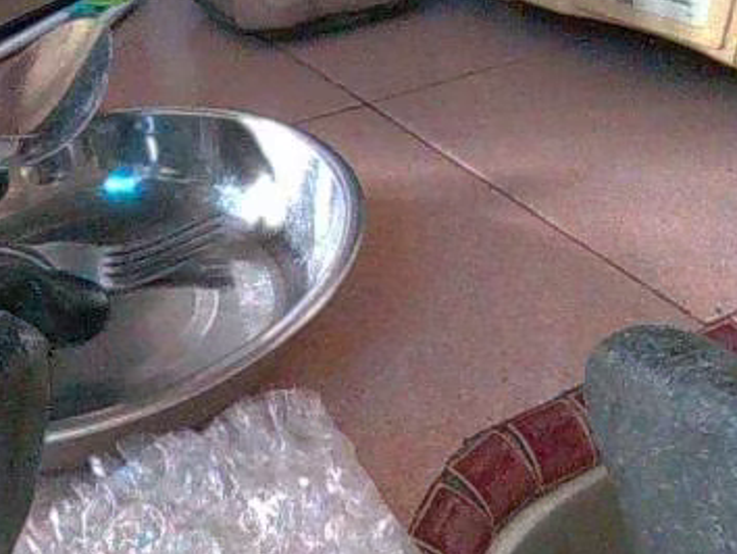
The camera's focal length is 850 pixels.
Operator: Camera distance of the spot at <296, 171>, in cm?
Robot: 25.8 cm
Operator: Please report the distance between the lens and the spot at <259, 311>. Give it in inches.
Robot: 9.5 in
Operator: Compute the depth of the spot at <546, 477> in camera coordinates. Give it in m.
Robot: 0.204 m
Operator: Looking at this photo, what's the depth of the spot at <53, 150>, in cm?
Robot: 22.8 cm
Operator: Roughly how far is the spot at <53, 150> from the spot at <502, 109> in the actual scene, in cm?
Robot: 18.8 cm
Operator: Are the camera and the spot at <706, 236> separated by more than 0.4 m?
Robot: No
